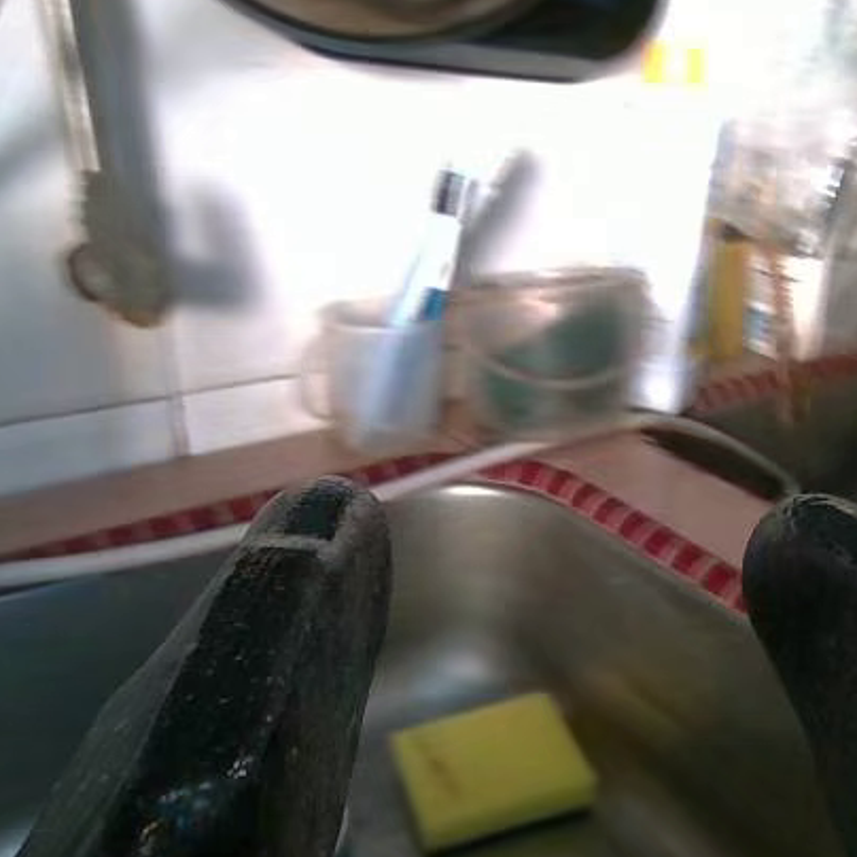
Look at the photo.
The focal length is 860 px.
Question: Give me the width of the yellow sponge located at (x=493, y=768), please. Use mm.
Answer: 94 mm

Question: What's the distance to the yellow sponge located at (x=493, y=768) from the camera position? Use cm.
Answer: 45.8 cm

